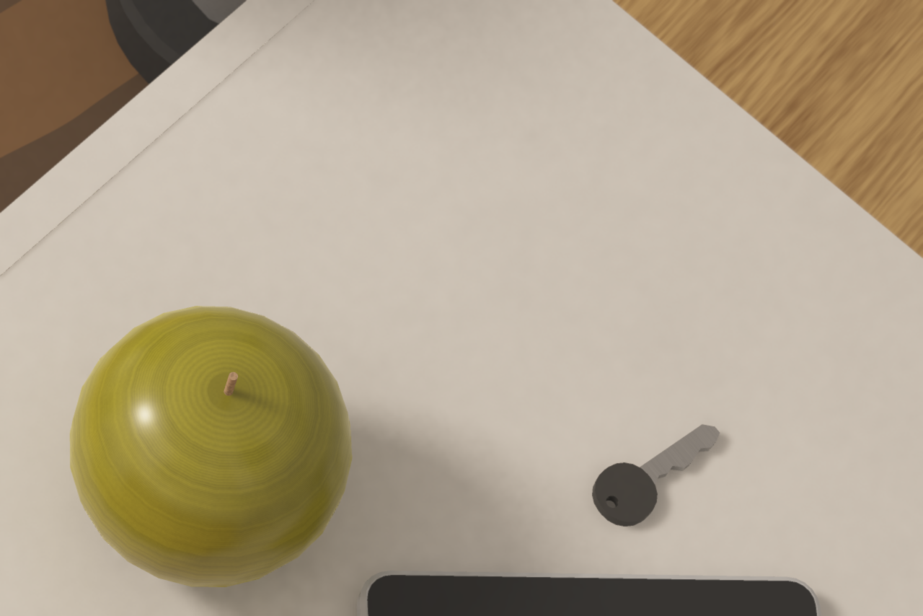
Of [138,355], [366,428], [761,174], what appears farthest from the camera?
[761,174]

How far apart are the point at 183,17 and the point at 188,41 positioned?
0.040 feet

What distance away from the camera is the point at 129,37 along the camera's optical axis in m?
1.281

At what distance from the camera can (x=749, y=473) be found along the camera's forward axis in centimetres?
92.1

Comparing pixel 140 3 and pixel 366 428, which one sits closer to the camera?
pixel 366 428

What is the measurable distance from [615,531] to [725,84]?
1.430 metres

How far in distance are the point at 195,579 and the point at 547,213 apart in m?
0.190

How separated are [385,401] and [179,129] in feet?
0.367

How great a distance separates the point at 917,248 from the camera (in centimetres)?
227.1

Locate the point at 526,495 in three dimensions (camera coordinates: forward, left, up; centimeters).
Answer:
(90.2, -2.0, -5.8)

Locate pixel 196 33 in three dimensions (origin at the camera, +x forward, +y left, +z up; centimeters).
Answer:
(127.1, 11.5, 11.9)

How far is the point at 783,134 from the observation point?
90.26 inches

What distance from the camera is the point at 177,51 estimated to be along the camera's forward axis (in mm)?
1265

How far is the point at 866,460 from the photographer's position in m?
0.932

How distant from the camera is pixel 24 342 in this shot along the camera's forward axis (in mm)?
891

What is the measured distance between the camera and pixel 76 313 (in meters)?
0.899

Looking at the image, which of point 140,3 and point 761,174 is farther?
point 140,3

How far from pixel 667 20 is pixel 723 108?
1349mm

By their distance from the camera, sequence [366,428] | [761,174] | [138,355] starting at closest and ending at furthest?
[138,355] → [366,428] → [761,174]

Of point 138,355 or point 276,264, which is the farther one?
point 276,264

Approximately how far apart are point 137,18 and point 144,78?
0.104ft

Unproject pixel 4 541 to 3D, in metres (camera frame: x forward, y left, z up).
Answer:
(0.861, 0.134, -0.068)

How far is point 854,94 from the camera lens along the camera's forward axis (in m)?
2.324
